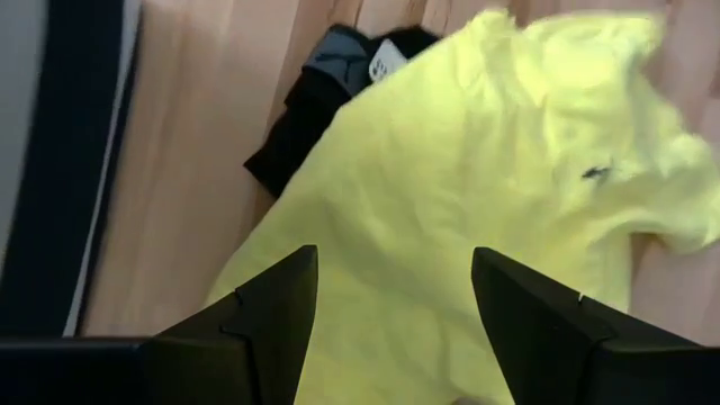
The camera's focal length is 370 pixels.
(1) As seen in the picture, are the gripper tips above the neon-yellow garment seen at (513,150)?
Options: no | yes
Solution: no
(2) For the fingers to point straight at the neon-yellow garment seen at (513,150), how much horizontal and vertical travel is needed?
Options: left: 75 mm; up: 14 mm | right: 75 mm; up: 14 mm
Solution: right: 75 mm; up: 14 mm
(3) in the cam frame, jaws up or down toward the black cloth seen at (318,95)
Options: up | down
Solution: up
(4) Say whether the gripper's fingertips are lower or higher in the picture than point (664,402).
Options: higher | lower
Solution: higher
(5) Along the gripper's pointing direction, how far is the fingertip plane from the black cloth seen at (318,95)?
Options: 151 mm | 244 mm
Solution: 151 mm
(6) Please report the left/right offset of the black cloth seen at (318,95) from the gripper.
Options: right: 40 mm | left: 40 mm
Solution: left: 40 mm
